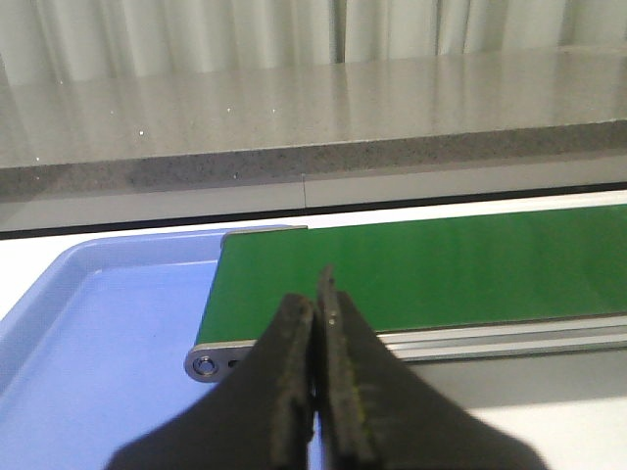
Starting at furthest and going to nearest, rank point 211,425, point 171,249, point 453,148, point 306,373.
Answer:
point 453,148 > point 171,249 > point 306,373 > point 211,425

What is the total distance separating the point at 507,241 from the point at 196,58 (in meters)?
0.955

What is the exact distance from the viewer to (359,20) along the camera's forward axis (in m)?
1.153

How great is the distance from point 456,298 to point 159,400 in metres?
0.226

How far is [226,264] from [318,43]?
0.872 m

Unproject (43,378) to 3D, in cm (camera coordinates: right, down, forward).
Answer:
(-21.4, 13.0, 38.2)

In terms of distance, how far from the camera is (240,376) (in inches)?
3.13

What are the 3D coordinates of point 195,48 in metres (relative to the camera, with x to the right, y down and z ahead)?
(-0.277, -0.383, 1.124)

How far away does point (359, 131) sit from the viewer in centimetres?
62.7

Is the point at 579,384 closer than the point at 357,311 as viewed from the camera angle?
No

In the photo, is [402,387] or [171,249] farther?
[171,249]

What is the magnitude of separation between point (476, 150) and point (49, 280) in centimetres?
49.5

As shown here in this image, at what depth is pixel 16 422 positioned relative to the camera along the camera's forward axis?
1.125 feet

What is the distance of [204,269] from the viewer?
0.515 metres

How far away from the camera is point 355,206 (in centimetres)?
63.4

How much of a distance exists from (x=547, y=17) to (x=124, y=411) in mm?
1265

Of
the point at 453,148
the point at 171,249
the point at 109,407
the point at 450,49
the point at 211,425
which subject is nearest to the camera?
the point at 211,425

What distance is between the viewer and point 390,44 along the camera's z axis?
1.186 meters

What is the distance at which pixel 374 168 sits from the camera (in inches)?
23.86

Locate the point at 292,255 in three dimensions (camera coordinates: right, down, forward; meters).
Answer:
(-0.019, 0.035, 0.403)

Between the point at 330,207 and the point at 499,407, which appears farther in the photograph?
the point at 330,207

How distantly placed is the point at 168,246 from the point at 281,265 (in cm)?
19.0

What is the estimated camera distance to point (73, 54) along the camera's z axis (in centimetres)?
111.5
